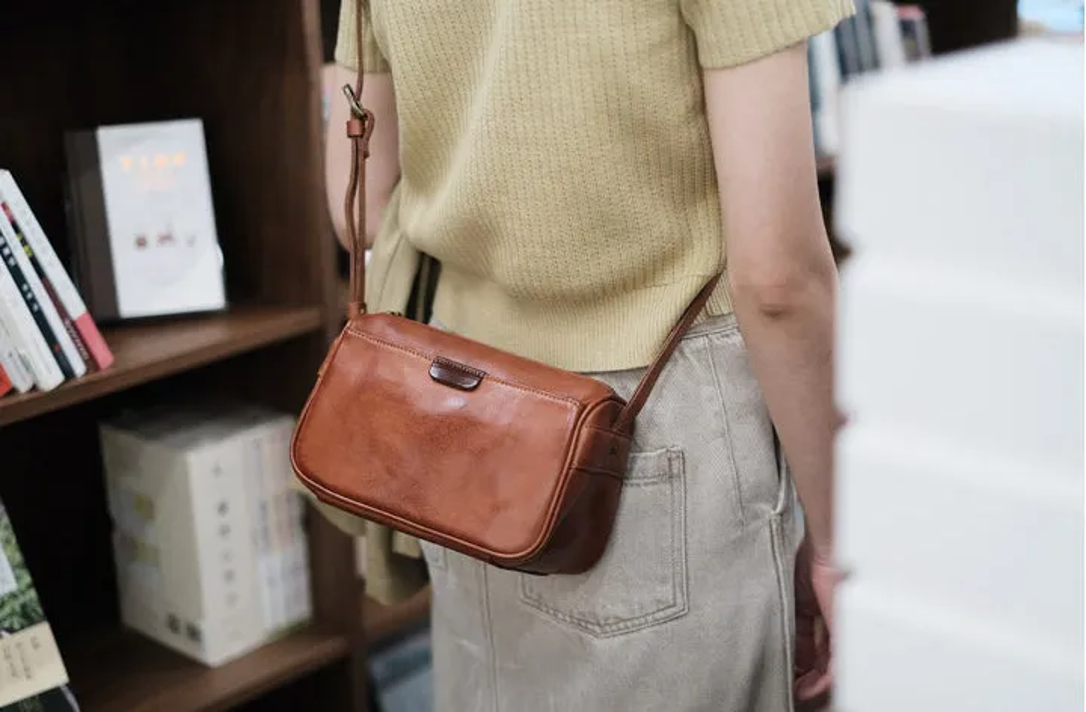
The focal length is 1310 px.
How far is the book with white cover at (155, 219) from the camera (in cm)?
159.9
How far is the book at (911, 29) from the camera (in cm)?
262.1
